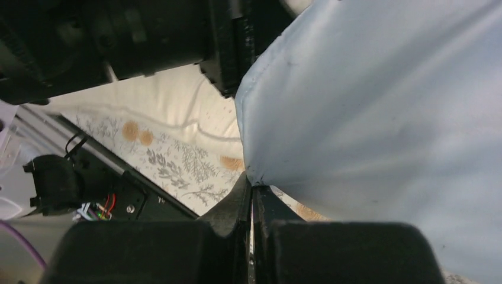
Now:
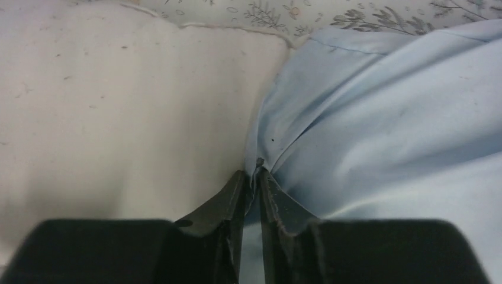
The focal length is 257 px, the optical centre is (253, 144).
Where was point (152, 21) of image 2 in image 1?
out of view
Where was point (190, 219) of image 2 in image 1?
on the gripper
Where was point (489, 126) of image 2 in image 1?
out of view
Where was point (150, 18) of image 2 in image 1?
out of view
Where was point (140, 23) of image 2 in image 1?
out of view
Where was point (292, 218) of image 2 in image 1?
on the gripper
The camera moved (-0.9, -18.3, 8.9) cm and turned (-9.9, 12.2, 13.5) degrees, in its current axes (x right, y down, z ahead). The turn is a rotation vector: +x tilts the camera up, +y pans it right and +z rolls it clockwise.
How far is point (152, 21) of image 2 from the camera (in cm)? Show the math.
In image 1: out of view, so can't triangulate
Depth ≈ 24.8 cm
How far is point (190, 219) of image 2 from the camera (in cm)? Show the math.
In image 1: it moves with the camera, so can't triangulate
Depth ≈ 8.0 cm
